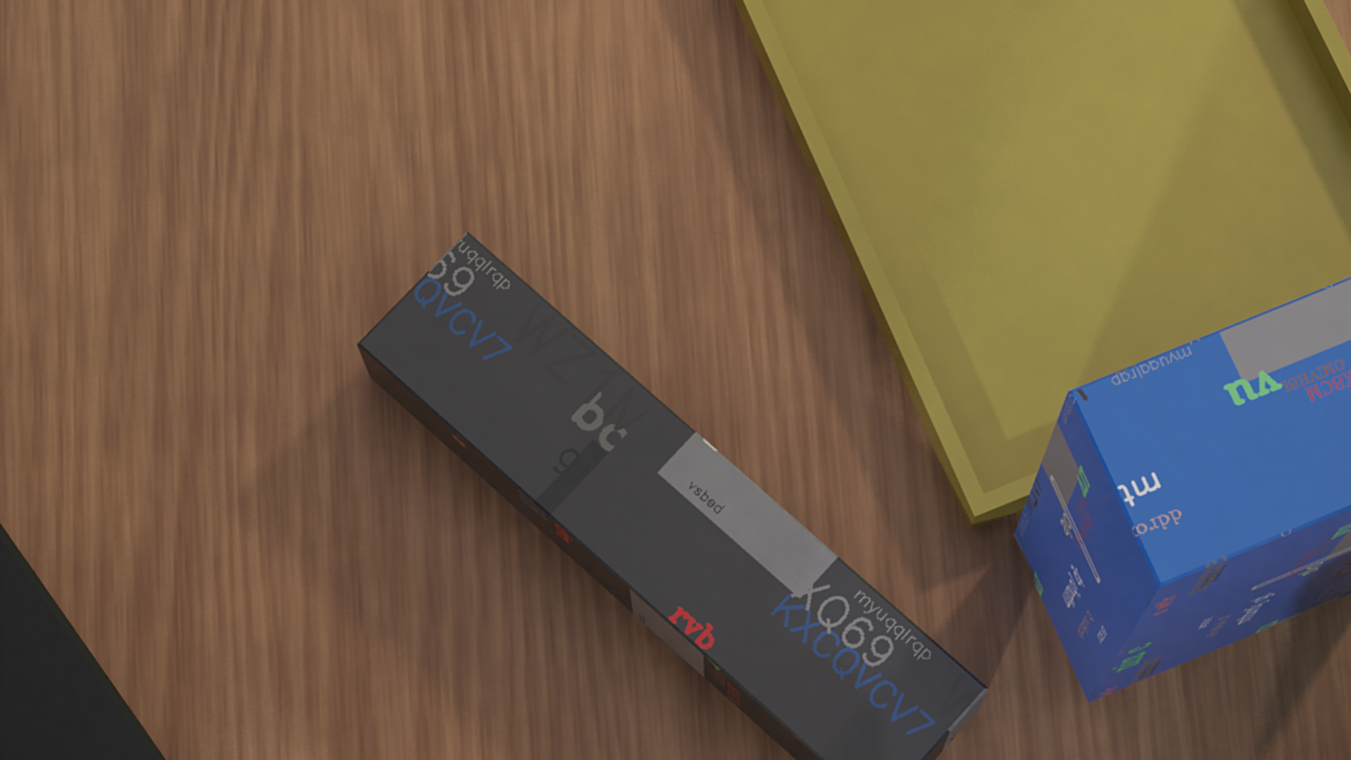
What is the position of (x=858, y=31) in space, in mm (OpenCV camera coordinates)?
(58, -110, 1005)

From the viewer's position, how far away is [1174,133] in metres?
0.994

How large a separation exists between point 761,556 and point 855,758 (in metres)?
0.064

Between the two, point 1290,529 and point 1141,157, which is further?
point 1141,157

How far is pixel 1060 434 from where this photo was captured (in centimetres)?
83.5

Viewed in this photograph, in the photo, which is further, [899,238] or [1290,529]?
[899,238]

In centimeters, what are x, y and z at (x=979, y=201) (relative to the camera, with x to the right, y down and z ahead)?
(9.4, -5.6, 98.9)

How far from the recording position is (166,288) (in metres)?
0.989

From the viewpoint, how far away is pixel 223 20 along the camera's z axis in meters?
1.013

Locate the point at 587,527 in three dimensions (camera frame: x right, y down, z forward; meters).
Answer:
(-0.026, 0.043, 0.927)

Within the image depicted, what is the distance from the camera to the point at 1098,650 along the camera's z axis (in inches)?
35.44

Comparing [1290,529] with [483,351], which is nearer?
[1290,529]

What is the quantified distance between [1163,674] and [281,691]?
0.263 meters

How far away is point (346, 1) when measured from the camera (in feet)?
3.327

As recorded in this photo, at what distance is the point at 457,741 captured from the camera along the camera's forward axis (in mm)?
949

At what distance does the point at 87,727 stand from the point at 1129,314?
1.109 feet

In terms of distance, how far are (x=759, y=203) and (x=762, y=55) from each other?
0.154ft

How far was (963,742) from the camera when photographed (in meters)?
0.946

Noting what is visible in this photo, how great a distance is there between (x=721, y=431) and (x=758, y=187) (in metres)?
0.080

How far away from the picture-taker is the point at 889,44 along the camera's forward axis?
3.292 ft

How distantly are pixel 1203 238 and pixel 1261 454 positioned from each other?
19.6 centimetres
